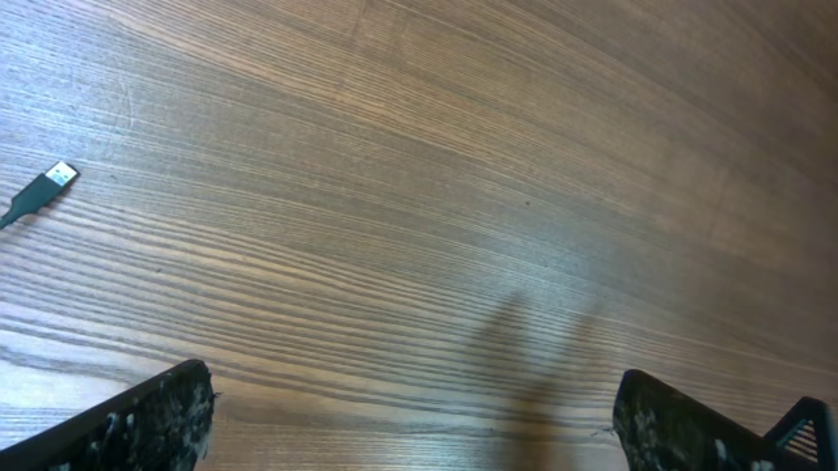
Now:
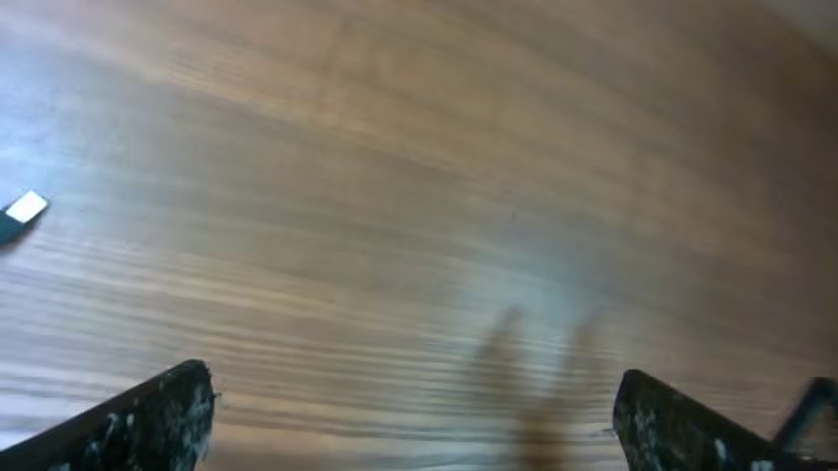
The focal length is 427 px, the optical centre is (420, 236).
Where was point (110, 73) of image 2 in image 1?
[136, 45]
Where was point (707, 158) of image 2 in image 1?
[742, 154]
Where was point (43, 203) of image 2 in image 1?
[73, 173]
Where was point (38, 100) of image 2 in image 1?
[69, 69]
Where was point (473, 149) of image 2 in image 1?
[492, 134]
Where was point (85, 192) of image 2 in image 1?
[113, 162]
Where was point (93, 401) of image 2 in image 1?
[120, 352]
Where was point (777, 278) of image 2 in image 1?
[798, 281]
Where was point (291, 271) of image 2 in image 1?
[302, 246]
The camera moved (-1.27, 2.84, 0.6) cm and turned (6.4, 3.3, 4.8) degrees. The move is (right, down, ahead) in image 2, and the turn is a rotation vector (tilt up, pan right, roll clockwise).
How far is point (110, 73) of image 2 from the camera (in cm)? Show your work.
Match in image 1: (136, 45)
Lens distortion: small
Corrected for the turn = (136, 45) rotated by (-6.4, -3.3, -4.8) degrees = (98, 118)
Parallax in y = 118 - 73 = 45 px
Pixels from centre = 118 - 236 = -118 px
Depth = (focal length * move down - pixels from centre * move ahead) / parallax = (427 * 2.84 - (-118) * 0.6) / 45 = (1212.68 - (-70.8)) / 45 = 1283.48 / 45 = 28.5 cm
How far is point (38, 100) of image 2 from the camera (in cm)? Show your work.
Match in image 1: (69, 69)
Lens distortion: small
Corrected for the turn = (69, 69) rotated by (-6.4, -3.3, -4.8) degrees = (27, 146)
Parallax in y = 146 - 100 = 46 px
Pixels from centre = 146 - 236 = -90 px
Depth = (focal length * move down - pixels from centre * move ahead) / parallax = (427 * 2.84 - (-90) * 0.6) / 46 = (1212.68 - (-54)) / 46 = 1266.68 / 46 = 27.5 cm
